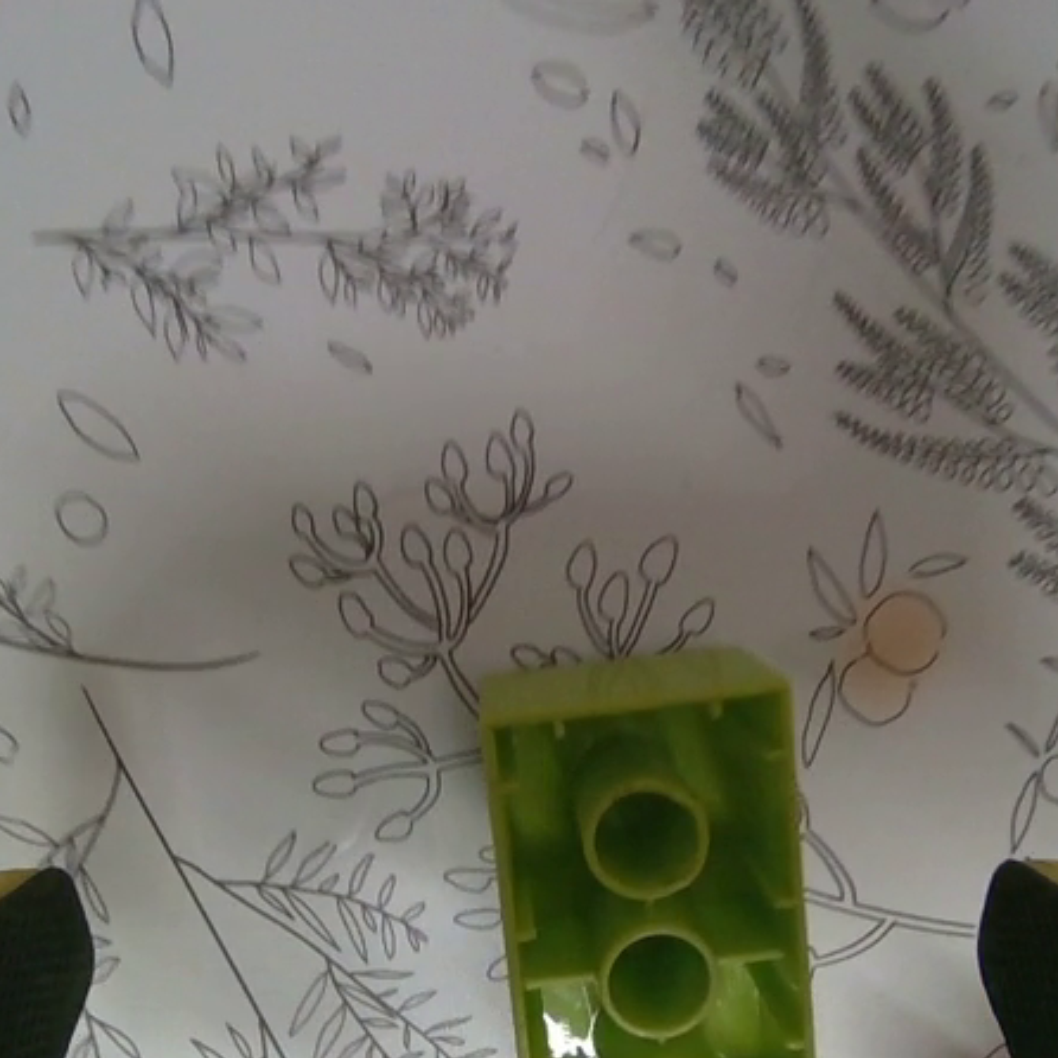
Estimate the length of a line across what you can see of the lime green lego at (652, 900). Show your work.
True span ≈ 3.1 cm
Edge pixels: (504, 911), (800, 891)
Span in the image = √((800 - 504)² + (911 - 891)²) = 297 px
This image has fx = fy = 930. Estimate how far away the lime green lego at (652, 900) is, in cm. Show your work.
Distance = focal length · true span / span in the image = 930 · 3.1 / 297 = 9.7 cm
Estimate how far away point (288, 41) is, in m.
0.107
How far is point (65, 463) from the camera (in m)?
0.111
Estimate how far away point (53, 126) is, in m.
0.107
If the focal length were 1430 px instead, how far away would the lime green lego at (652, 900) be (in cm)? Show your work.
Distance = focal length · true span / span in the image = 1430 · 3.1 / 297 = 14.9 cm
